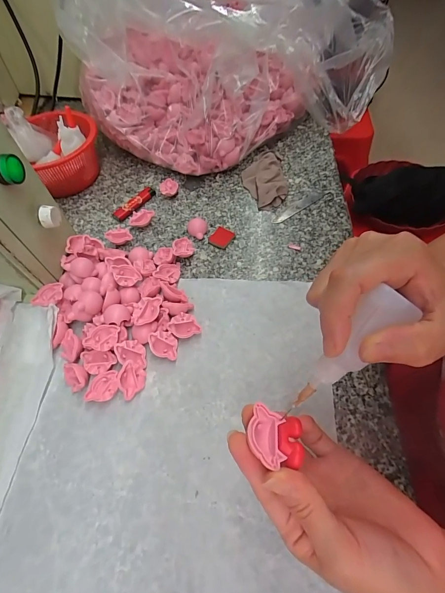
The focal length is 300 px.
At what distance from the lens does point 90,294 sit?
352 millimetres

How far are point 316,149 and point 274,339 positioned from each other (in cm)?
36.6

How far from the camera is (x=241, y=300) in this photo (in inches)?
14.58

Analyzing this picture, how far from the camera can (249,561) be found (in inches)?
9.51

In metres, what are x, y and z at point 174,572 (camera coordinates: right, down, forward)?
(-0.038, 0.216, 0.239)

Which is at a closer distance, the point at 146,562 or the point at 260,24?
the point at 146,562

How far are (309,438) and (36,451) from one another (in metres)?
0.256

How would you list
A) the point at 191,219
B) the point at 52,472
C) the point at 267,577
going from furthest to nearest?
the point at 191,219, the point at 52,472, the point at 267,577

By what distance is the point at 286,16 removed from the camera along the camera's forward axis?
455 millimetres

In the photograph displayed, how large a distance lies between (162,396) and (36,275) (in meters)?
0.202

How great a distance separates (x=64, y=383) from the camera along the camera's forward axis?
32.8 cm

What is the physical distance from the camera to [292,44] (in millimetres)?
457

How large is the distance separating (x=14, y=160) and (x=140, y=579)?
38.6 cm

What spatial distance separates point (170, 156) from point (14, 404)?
38.8 centimetres

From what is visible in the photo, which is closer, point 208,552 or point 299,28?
point 208,552

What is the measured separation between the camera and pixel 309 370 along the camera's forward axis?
32.0 centimetres

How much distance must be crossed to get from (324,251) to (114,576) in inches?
15.48

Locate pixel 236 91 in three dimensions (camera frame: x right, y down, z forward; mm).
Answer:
(21, -303, 450)

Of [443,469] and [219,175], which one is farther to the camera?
[219,175]

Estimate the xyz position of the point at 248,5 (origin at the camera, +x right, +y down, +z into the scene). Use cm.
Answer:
(4.7, -51.8, 54.1)

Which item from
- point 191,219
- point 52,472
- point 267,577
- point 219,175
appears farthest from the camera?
point 219,175

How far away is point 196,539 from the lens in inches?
9.79

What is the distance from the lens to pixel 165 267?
1.269ft
